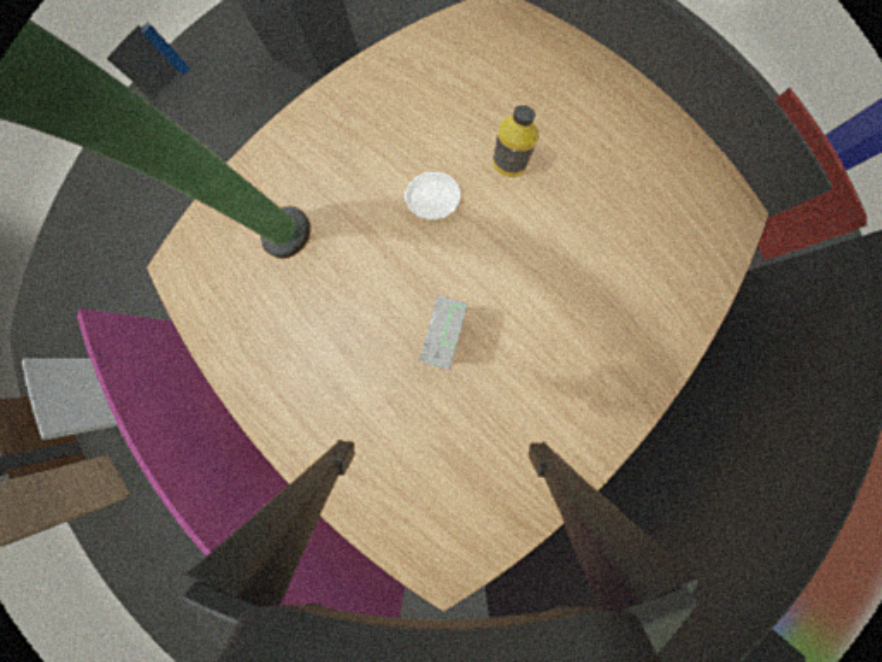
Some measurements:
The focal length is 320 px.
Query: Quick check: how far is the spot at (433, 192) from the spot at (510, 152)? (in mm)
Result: Approx. 137mm
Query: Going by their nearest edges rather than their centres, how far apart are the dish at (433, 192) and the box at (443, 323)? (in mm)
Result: Approx. 135mm
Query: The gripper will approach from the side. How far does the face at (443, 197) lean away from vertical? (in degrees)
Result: Approx. 89°
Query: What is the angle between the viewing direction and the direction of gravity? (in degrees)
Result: Approx. 4°
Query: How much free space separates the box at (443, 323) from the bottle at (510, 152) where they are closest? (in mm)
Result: Approx. 242mm
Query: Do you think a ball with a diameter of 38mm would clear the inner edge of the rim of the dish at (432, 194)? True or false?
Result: True
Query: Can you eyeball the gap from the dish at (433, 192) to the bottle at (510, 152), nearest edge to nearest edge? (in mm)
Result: Approx. 75mm
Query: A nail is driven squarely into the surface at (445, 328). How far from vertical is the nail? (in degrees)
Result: Approx. 0°
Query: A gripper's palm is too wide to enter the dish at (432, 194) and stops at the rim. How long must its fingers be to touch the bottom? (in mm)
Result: Approx. 14mm
